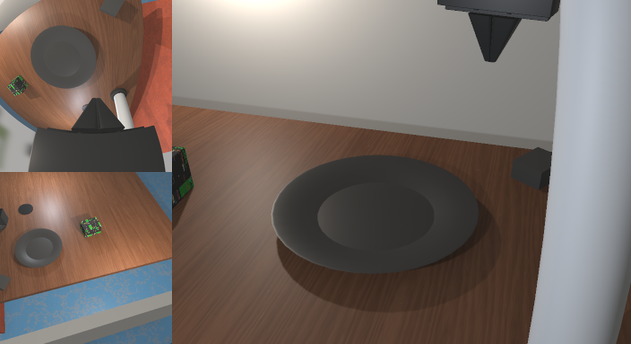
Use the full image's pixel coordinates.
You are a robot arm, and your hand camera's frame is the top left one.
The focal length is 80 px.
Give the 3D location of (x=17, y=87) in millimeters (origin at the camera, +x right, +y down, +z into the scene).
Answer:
(-357, 7, 333)

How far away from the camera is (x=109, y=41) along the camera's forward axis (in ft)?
0.81

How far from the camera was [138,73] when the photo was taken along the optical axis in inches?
12.70

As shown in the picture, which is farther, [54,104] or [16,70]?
[54,104]

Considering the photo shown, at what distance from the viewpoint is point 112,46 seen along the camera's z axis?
0.26 meters

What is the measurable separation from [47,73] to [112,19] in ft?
1.08

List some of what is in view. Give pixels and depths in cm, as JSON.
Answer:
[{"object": "block", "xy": [112, 4], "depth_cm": 14.4}, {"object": "plate", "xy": [63, 56], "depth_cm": 29.4}, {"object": "box", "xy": [18, 86], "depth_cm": 33.6}]

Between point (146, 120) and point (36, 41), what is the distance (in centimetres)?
90.6

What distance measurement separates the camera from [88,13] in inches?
7.49

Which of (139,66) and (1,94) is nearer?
(139,66)

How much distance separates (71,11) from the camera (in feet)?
0.61

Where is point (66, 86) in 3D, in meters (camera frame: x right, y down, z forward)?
(-0.090, 0.002, 0.375)

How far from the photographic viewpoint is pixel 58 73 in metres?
0.34

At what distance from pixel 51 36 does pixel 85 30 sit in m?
0.12

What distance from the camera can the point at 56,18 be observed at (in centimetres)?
20.0

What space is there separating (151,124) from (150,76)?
1.248 feet

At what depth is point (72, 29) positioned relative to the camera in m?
0.21

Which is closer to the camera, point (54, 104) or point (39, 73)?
point (39, 73)
